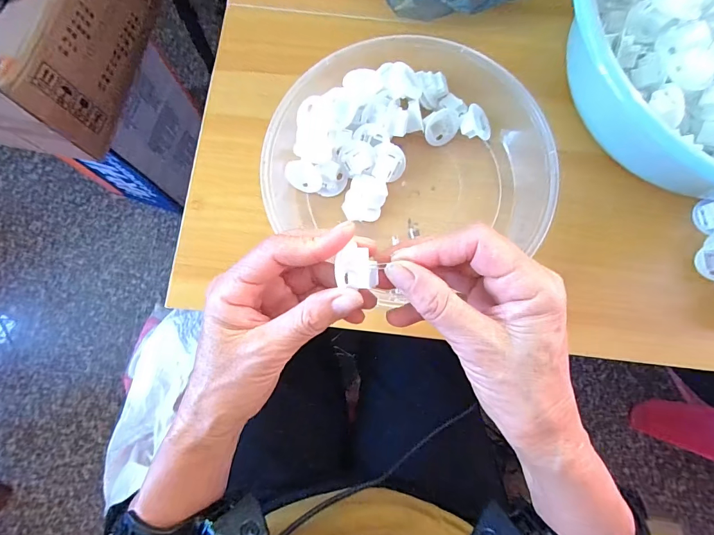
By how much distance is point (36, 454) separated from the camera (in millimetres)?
781

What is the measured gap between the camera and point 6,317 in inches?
32.34

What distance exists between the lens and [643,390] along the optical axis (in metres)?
0.826

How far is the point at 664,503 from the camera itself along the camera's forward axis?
0.791 metres

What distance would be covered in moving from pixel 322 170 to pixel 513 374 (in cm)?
21.9

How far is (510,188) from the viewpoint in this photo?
1.092ft

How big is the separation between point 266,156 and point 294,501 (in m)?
0.340

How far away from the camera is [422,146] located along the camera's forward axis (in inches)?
13.54

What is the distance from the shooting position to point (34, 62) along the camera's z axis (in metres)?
0.427

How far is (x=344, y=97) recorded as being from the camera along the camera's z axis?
317mm

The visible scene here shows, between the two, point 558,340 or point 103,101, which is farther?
point 103,101

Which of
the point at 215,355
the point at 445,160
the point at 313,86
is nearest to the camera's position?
the point at 215,355

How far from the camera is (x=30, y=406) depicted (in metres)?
0.793

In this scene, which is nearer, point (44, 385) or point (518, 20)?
point (518, 20)

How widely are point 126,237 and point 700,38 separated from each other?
98.4 cm

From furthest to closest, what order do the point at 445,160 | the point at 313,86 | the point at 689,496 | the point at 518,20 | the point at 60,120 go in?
1. the point at 689,496
2. the point at 60,120
3. the point at 518,20
4. the point at 445,160
5. the point at 313,86

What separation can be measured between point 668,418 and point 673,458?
0.494ft

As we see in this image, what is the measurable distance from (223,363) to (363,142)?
214mm

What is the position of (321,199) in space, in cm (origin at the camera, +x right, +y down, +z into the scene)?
(-3.2, -6.1, 33.6)

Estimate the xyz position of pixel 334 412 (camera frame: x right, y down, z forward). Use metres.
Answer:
(-0.026, 0.169, 0.440)

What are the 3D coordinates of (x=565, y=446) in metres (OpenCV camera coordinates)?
(0.104, 0.089, 0.188)

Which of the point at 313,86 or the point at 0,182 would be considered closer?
the point at 313,86

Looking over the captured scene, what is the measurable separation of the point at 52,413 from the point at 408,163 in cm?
91.1
